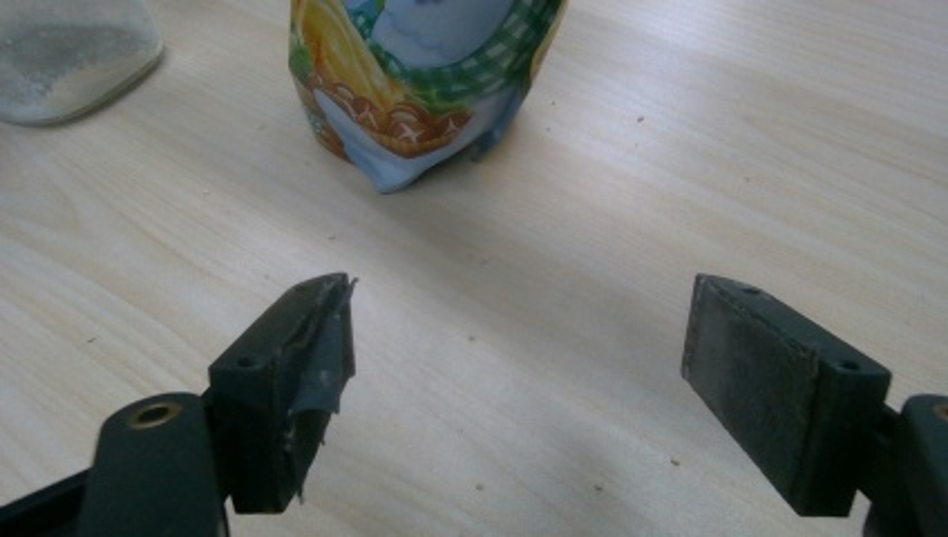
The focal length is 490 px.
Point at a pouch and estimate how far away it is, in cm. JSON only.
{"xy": [419, 77], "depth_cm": 13.5}
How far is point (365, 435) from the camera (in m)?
0.12
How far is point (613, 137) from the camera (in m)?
0.20
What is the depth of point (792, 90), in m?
0.22
